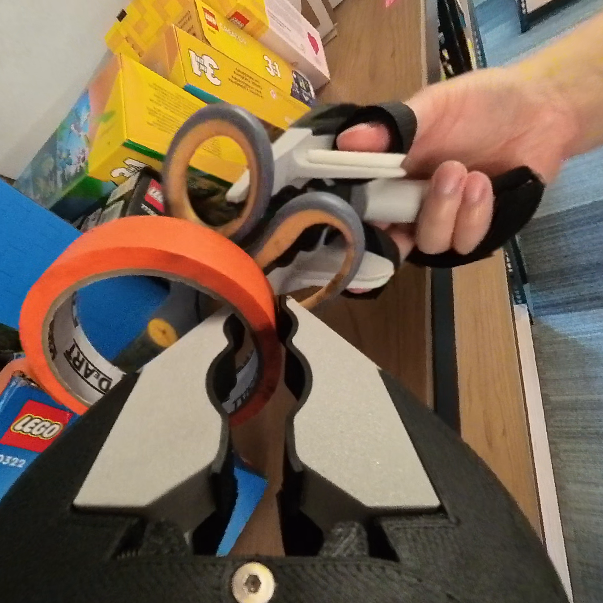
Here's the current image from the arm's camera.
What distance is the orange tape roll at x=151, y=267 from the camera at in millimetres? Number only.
106
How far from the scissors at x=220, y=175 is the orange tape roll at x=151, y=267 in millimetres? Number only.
209
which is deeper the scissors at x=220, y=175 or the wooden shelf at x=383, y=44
wooden shelf
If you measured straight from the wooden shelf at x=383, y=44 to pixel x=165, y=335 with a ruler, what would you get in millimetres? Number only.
461
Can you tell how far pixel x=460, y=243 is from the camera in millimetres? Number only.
200
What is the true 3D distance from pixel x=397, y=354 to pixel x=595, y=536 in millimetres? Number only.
1181
